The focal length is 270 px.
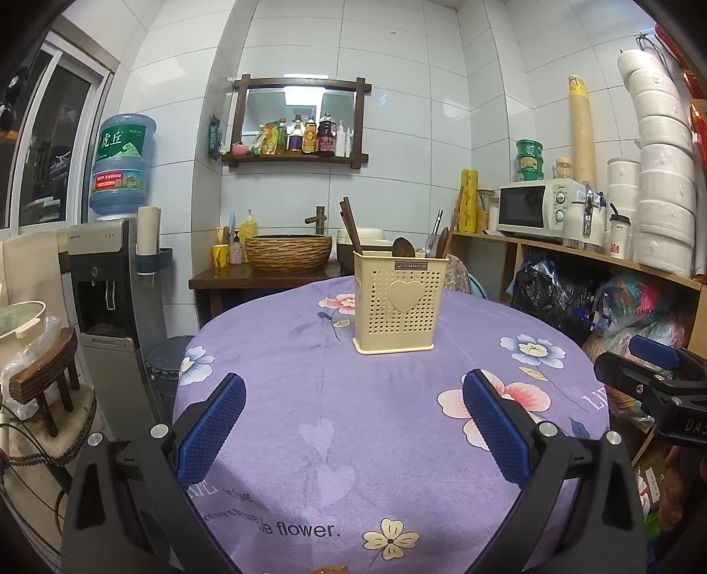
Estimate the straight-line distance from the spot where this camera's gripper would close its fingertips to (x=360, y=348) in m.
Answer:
0.301

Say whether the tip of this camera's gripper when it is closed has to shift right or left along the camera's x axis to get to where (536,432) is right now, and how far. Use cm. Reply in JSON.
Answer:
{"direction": "right", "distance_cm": 5.6}

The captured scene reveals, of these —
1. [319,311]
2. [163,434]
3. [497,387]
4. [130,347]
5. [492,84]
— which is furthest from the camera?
[492,84]

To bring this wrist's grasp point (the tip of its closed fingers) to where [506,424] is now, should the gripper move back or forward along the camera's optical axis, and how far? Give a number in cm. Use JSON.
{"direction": "back", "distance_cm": 6.0}

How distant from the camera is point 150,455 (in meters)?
0.049

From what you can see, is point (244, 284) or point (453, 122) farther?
point (453, 122)

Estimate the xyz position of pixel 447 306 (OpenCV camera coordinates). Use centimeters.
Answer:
(24.2, 2.5, 67.6)

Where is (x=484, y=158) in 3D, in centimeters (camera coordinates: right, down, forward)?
(78.2, -83.1, 134.2)

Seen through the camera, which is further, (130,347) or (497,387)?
(130,347)

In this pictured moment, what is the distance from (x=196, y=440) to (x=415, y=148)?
166.2 cm

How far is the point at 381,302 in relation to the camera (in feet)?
1.316

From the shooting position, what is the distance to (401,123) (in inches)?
52.63

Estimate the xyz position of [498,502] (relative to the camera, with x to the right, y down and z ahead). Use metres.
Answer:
(0.119, 0.170, 0.152)

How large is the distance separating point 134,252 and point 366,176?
1190 millimetres

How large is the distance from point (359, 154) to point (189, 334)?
1218 millimetres

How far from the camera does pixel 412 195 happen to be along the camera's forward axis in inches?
57.75

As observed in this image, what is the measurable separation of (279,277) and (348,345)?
0.615m

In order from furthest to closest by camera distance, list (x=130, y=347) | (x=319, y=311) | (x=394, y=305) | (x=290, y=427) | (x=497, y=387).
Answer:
(x=130, y=347) → (x=319, y=311) → (x=394, y=305) → (x=497, y=387) → (x=290, y=427)

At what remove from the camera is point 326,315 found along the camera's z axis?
0.579 metres

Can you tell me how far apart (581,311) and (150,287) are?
1550mm

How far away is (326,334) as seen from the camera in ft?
1.586

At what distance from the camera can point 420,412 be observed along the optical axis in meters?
0.284

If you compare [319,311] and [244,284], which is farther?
[244,284]

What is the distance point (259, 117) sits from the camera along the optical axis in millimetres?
1189

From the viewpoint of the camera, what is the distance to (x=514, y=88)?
1025mm

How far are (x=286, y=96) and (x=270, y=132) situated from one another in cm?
28.7

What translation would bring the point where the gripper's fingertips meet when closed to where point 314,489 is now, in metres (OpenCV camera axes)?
(-0.032, 0.121, 0.047)
